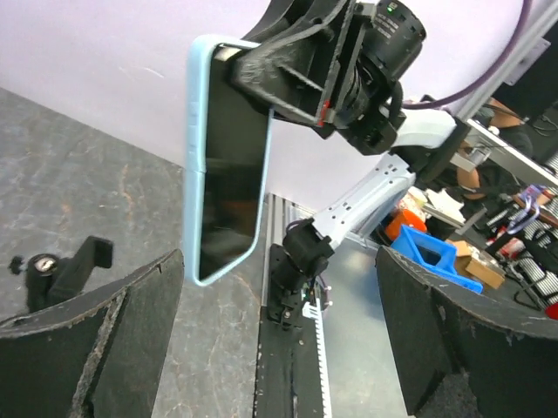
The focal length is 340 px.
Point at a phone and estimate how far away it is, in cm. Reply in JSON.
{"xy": [227, 132], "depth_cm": 20.3}
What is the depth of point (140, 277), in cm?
10.5
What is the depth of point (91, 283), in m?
0.49
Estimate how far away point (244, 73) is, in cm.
19.1
